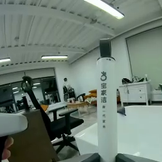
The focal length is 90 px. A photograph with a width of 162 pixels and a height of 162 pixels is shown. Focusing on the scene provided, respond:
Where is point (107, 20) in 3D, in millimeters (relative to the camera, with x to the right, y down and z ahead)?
(683, -1870, 2718)

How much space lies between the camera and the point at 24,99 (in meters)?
1.15

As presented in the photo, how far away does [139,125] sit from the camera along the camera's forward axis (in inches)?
27.18

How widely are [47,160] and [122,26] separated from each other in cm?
387.5

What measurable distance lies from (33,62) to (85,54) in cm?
267.2

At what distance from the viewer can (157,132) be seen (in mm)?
532

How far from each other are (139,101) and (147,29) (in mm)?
2382

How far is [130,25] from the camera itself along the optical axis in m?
2.73

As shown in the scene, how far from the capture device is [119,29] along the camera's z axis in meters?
3.06

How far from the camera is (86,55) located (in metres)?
4.97

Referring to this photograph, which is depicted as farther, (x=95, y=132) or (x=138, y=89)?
(x=138, y=89)

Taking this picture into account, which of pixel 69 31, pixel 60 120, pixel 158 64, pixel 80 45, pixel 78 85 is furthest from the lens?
pixel 78 85

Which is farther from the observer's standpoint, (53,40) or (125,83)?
(53,40)

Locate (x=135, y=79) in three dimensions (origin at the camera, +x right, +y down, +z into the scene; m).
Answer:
(1.698, -0.126, 2.657)

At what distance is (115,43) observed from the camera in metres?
3.54

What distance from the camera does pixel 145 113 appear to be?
69.1 centimetres

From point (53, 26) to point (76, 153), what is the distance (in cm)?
312.4

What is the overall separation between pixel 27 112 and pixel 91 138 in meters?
0.65

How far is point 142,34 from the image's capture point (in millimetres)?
2678

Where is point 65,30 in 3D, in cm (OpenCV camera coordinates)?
(-54.6, -159.8, 309.0)

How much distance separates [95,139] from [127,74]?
324.3 centimetres

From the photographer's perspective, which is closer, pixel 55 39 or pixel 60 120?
pixel 60 120

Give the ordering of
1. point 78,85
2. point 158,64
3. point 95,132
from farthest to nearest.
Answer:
point 78,85, point 158,64, point 95,132
